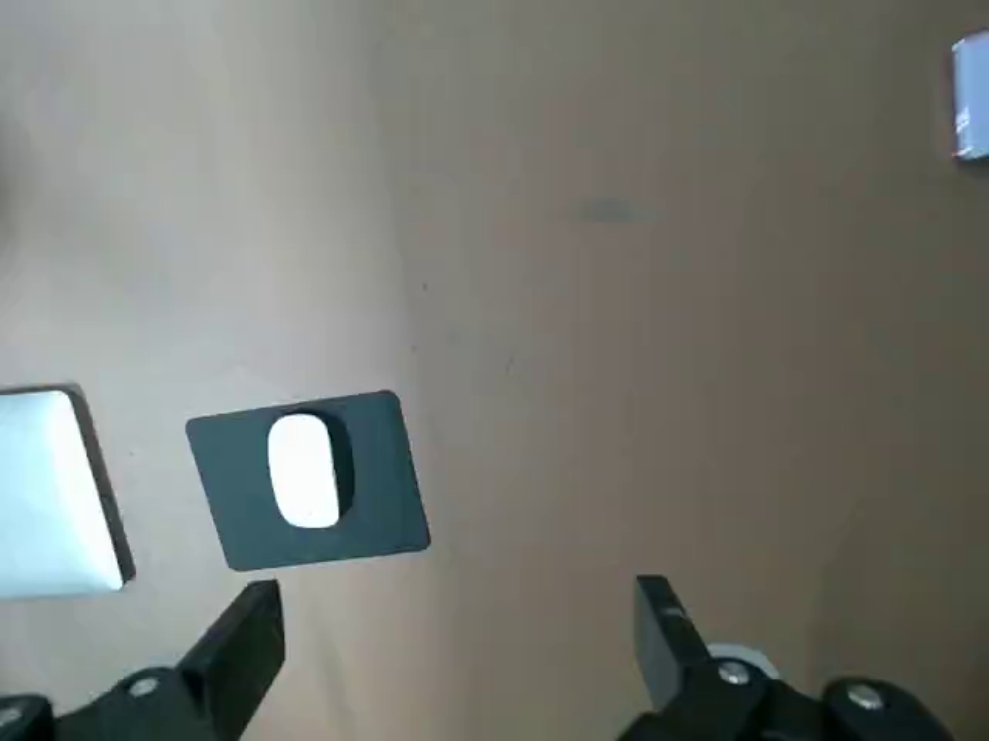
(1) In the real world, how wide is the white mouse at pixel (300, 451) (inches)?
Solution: about 2.3 inches
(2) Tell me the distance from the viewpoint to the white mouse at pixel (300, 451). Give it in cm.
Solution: about 54.1 centimetres
